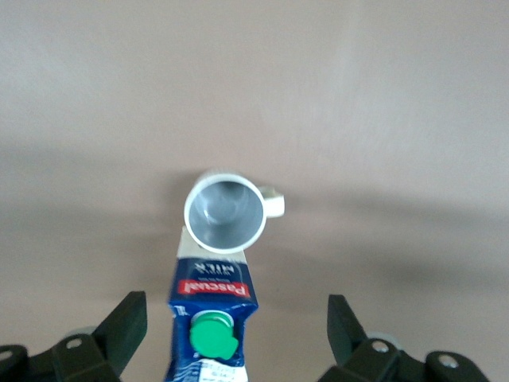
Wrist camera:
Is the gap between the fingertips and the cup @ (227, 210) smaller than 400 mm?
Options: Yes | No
Yes
